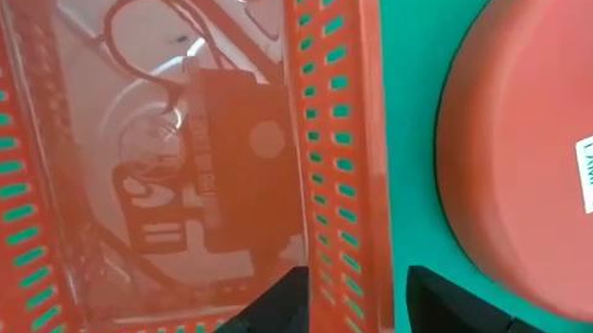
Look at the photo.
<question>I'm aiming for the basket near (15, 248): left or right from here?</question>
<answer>left</answer>
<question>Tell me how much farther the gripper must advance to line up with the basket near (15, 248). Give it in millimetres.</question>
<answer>10</answer>
